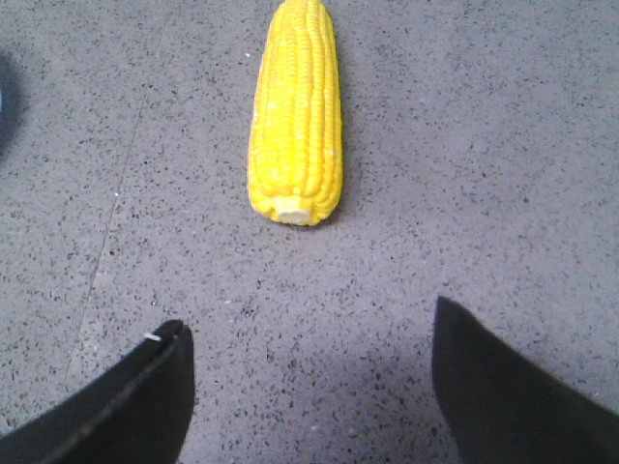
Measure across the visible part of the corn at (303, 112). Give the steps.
True span: about 4.9 cm
Edges: (253, 112), (340, 112)
Apparent span = 340 - 253 = 87 px
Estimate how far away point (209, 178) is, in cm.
28.8
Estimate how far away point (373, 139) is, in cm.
30.1
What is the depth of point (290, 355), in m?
0.236
